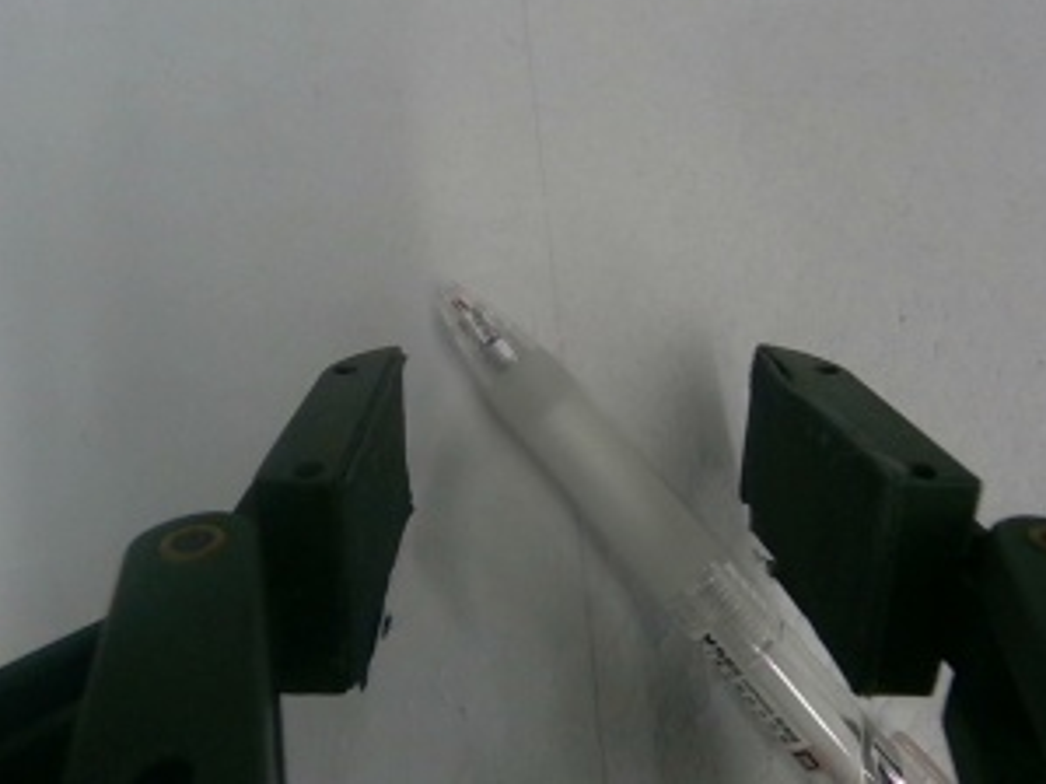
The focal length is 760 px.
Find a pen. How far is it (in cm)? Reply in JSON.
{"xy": [795, 701], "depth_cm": 11.0}
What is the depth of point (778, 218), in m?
0.12
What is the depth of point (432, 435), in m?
0.12
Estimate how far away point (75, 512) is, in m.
0.12
